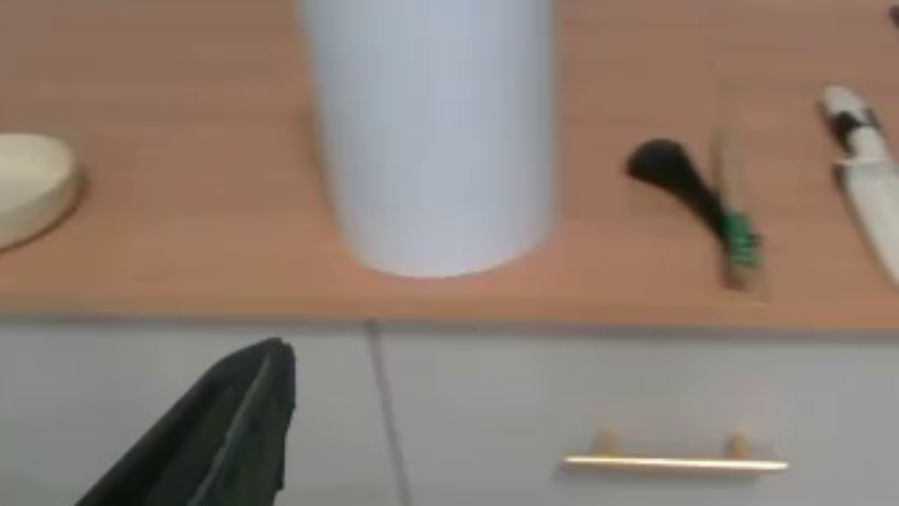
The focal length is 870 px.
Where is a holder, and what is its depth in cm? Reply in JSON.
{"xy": [420, 83], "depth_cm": 43.4}
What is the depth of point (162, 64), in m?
0.725
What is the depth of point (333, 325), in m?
0.538
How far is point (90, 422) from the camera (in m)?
0.621
